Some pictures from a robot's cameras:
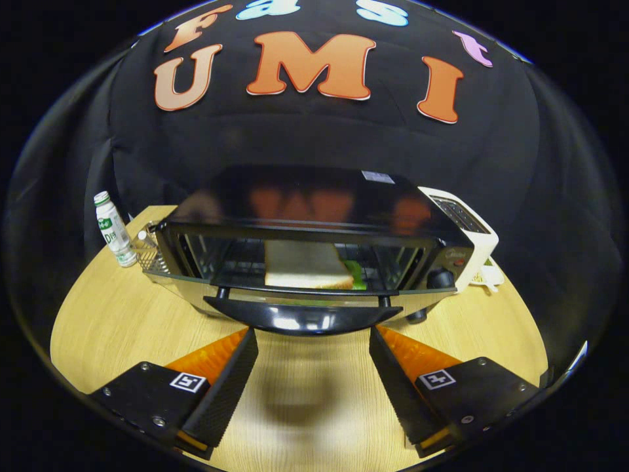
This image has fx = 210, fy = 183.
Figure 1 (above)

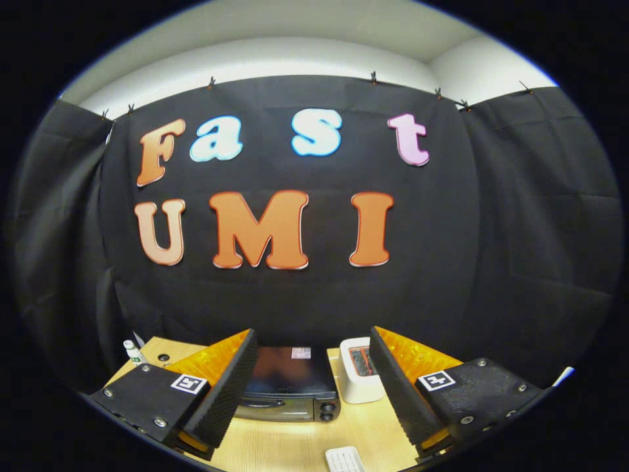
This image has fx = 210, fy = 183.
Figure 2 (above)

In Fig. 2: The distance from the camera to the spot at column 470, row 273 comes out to 79.9 cm.
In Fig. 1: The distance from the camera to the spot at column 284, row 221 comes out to 17.7 cm.
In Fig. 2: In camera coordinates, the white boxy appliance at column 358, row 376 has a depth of 38.7 cm.
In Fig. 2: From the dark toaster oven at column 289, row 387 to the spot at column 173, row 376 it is 38.2 cm.
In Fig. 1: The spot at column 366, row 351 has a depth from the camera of 25.7 cm.
